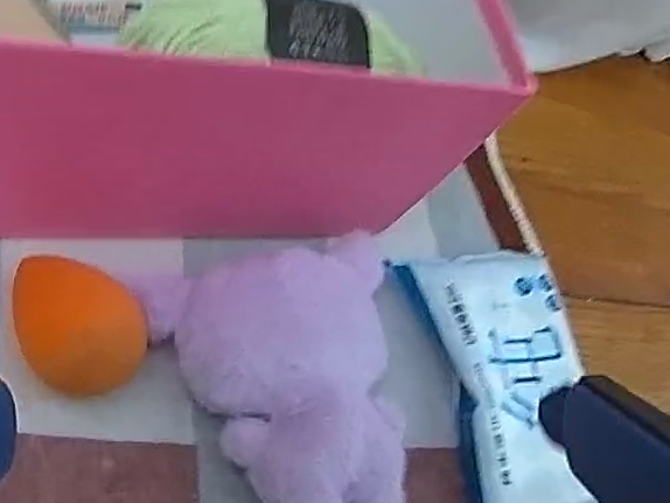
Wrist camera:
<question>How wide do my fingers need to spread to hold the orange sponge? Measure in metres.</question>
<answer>0.043</answer>
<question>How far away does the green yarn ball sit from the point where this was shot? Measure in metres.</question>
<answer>0.305</answer>
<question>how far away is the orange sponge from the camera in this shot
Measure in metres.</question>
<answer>0.263</answer>
